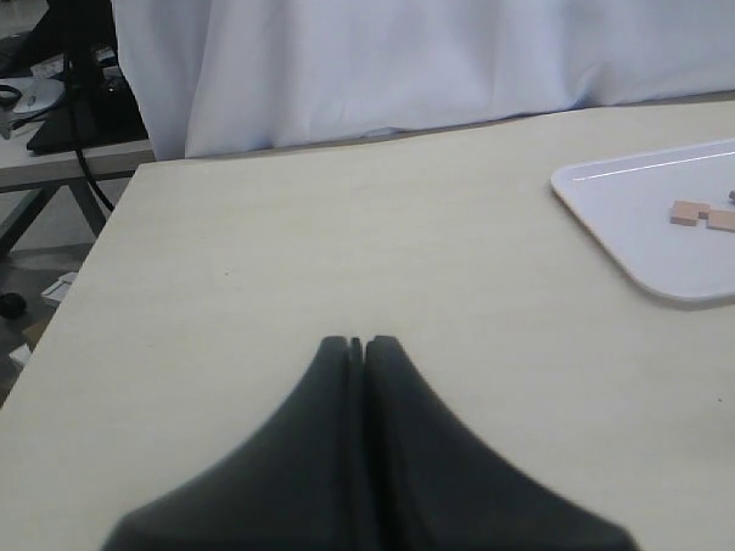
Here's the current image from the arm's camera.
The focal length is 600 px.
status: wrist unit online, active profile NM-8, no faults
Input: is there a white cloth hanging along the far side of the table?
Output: Yes, a white cloth hangs along the table's far edge.
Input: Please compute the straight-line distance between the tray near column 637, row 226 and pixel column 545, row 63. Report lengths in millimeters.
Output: 247 mm
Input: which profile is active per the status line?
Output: The active profile is NM-8.
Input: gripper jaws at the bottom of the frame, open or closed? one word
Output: Closed
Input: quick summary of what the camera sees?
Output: A dark gripper points over a mostly empty pale tabletop, with a white tray holding small tan blocks at the right and a white cloth behind.
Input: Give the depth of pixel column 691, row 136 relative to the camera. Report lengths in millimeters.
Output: 572 mm
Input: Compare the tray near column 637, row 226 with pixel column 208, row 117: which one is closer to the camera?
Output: the tray near column 637, row 226
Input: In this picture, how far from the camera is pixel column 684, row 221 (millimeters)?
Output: 452 mm
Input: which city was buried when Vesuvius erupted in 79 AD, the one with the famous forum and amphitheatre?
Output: That was Pompeii.
